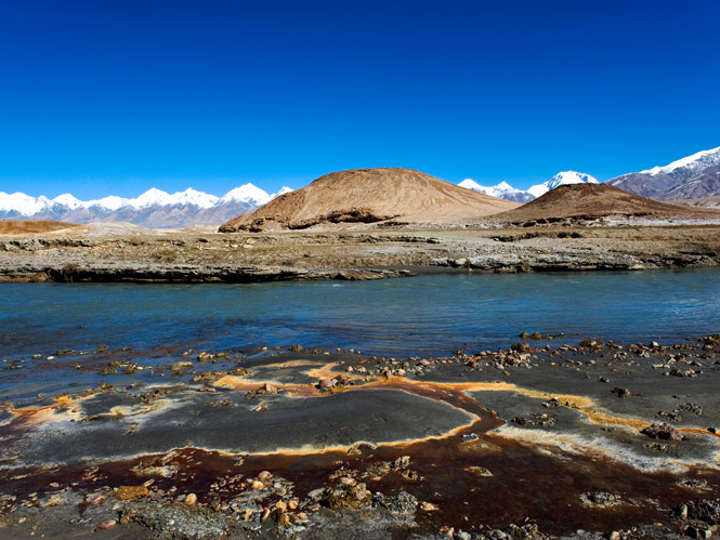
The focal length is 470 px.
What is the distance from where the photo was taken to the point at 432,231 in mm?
53897

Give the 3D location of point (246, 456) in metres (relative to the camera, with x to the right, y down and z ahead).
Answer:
(-1.15, 1.88, 4.69)

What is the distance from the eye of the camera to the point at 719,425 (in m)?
5.28

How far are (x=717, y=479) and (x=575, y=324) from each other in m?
7.92

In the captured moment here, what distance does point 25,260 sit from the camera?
27.0 meters

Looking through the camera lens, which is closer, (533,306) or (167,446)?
(167,446)

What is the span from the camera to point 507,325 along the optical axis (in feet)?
38.7

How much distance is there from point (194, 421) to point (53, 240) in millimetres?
33114

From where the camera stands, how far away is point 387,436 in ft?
16.8

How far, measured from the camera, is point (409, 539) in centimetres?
342

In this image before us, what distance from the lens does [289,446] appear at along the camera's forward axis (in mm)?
4892

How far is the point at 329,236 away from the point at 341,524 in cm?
3647

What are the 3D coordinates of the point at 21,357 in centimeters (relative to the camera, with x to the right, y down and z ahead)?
(-677, 175, 918)

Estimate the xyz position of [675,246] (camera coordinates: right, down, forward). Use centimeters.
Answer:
(1964, -148, 2949)

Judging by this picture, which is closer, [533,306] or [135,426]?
[135,426]

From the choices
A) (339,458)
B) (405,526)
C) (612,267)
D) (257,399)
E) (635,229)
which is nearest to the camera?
(405,526)

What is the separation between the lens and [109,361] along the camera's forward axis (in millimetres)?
8781

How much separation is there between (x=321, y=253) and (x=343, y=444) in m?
24.2

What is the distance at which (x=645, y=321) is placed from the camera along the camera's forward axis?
11.8 m

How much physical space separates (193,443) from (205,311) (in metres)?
10.2

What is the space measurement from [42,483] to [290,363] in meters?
4.59

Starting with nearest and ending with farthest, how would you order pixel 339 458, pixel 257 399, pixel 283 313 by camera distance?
pixel 339 458, pixel 257 399, pixel 283 313

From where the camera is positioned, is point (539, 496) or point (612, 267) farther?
point (612, 267)
